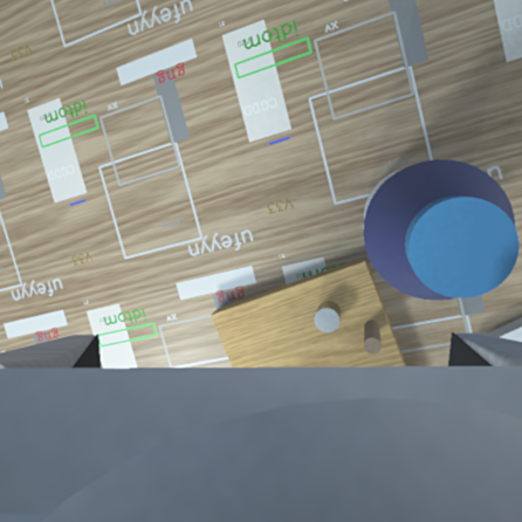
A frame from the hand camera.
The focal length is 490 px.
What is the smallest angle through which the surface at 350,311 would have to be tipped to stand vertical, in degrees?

Approx. 90°

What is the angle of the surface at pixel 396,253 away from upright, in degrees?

Approx. 23°

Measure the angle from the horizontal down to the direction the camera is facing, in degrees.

Approx. 75°

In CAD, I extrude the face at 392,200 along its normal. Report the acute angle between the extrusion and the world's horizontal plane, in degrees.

Approx. 23°

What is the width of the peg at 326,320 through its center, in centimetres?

Approx. 1.5 centimeters

